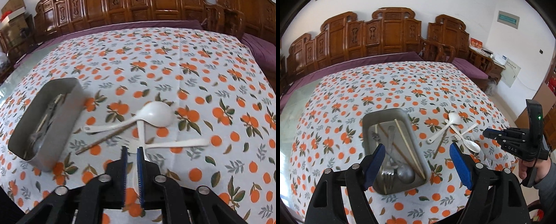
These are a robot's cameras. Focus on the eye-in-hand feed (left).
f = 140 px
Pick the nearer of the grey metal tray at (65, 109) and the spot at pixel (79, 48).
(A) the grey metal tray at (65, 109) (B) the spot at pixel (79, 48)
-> A
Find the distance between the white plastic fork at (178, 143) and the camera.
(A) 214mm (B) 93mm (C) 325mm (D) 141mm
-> A
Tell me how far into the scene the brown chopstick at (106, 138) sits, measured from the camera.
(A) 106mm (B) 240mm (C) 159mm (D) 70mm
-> B
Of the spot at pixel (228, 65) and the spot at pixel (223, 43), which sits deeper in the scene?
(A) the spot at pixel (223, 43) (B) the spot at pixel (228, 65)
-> A
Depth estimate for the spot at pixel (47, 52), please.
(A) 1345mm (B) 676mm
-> B
